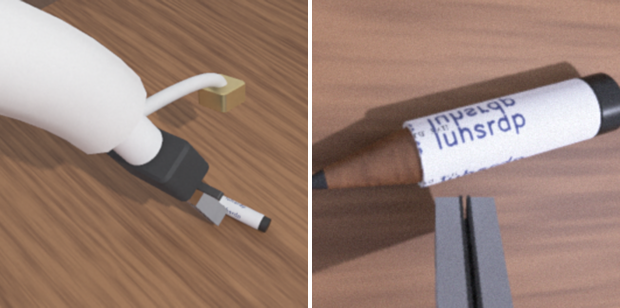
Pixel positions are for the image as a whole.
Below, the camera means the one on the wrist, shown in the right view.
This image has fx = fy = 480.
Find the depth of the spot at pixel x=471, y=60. In this image, the depth of the spot at pixel x=471, y=60 is roughly 0.142 m.
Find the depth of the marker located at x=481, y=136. In this image, the depth of the marker located at x=481, y=136 is roughly 0.128 m.
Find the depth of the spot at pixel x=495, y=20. In this image, the depth of the spot at pixel x=495, y=20 is roughly 0.142 m.
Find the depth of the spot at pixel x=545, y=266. In this image, the depth of the spot at pixel x=545, y=266 is roughly 0.166 m.
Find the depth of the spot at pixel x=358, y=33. In this image, the depth of the spot at pixel x=358, y=33 is roughly 0.128 m.
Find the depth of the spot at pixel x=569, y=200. In this image, the depth of the spot at pixel x=569, y=200 is roughly 0.164 m.
